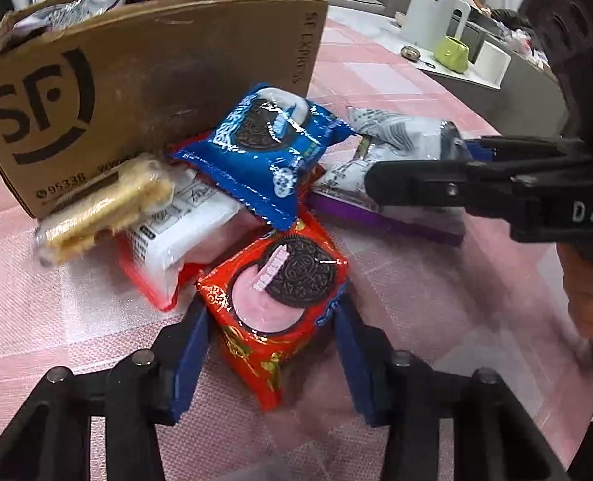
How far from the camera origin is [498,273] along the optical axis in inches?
9.00

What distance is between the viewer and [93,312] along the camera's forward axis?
16.5cm

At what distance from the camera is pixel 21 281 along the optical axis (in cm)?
15.6

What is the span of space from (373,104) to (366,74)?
0.08m

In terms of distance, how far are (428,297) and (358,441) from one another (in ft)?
0.37

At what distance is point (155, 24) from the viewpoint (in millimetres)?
114

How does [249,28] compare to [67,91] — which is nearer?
[67,91]

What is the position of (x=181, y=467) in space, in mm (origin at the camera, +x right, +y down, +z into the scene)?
(-59, 127, 123)

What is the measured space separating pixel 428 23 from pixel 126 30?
1.28 meters

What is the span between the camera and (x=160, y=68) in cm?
13.8

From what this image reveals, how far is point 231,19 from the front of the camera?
5.47 inches

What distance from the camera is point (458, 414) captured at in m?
0.07

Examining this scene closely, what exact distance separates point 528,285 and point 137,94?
35.0 centimetres

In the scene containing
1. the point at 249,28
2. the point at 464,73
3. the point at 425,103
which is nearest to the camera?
the point at 249,28

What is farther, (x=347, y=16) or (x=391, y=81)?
(x=347, y=16)

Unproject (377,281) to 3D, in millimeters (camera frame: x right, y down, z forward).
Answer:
(57, 29, 205)

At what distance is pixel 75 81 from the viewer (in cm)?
10.9

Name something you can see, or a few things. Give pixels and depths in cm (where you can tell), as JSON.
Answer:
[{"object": "blue Oreo pack", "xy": [267, 150]}, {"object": "white kettle", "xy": [434, 15], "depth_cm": 86.9}, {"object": "red Oreo pack", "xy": [277, 292]}, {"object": "white pack", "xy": [178, 228]}, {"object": "SF cardboard box", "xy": [144, 76], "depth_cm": 13.6}]
